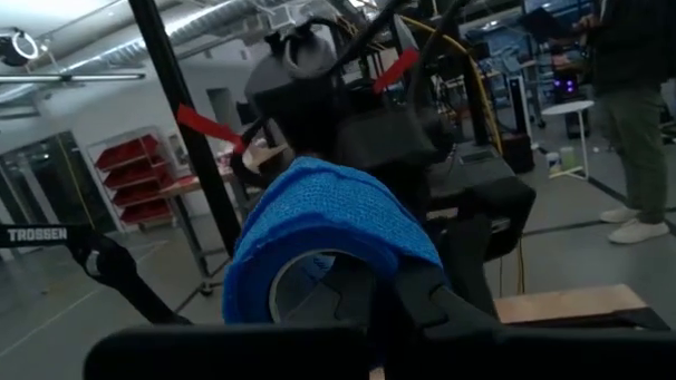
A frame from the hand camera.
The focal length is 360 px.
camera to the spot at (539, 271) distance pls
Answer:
215.7 cm
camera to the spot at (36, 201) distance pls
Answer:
486.2 cm
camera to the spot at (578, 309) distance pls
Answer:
74.2 cm
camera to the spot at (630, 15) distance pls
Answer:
202.8 cm
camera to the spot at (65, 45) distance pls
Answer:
408.0 cm
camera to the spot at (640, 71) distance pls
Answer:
208.4 cm
